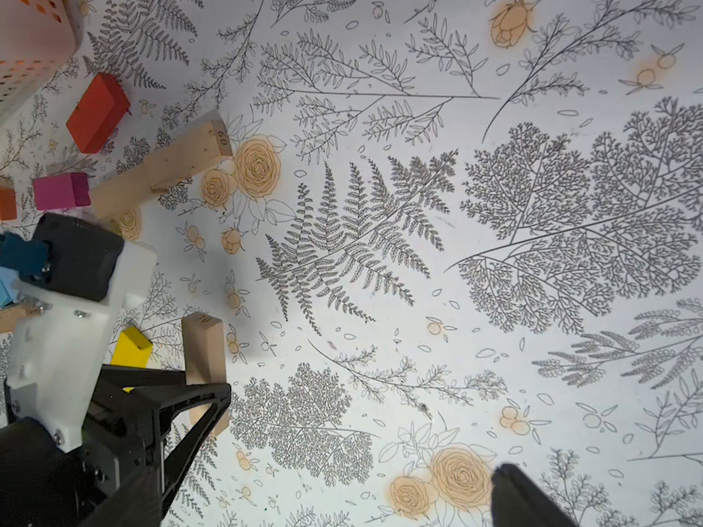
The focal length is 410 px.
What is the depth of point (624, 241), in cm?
20.5
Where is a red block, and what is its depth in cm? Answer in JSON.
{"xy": [104, 105], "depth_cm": 33.1}
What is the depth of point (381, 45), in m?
0.242
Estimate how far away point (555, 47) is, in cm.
20.5
